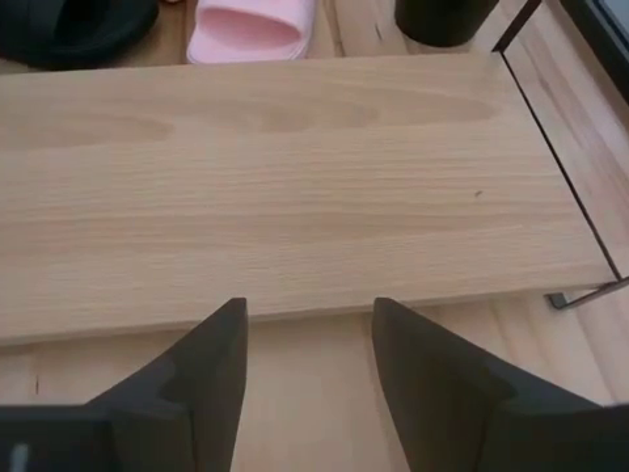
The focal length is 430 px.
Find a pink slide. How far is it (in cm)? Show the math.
Location: (248, 30)
Endpoints: (194, 32), (311, 32)
Apparent span = 311 - 194 = 117 px
True span ~ 10.0 cm
Distance from the camera = focal length * true span / apparent span = 430 * 10.0 / 117 = 36.8 cm
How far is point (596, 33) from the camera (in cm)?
40.6
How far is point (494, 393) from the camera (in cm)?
6.1
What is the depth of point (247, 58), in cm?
36.0
